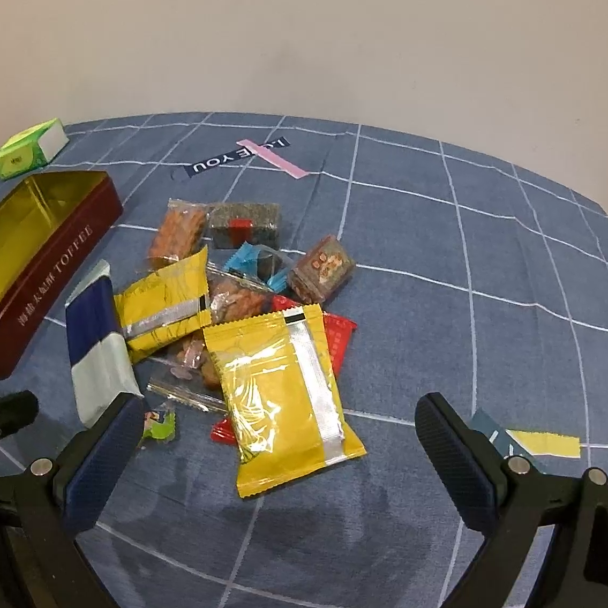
**Before I do anything, I need to know how wide the yellow snack packet at (273, 363) is.
Options: 6.0 centimeters | 2.4 centimeters | 3.8 centimeters**
6.0 centimeters

